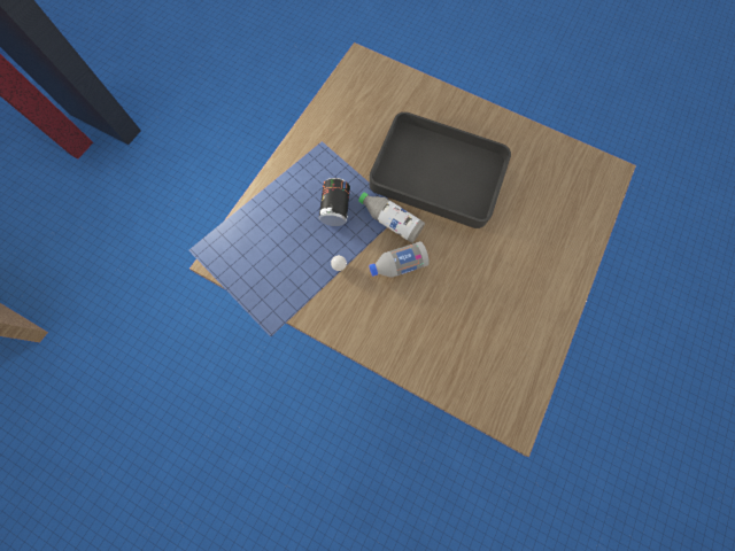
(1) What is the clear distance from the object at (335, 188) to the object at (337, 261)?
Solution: About 9 cm.
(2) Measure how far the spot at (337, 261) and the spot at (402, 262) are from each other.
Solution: About 17 cm.
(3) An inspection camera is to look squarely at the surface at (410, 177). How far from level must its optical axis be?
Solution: About 90 deg.
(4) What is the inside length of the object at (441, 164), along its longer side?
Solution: About 34 cm.
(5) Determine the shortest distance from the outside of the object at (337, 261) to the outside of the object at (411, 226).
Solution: About 14 cm.
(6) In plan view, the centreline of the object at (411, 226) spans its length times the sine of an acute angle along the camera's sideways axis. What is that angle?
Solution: About 59 deg.
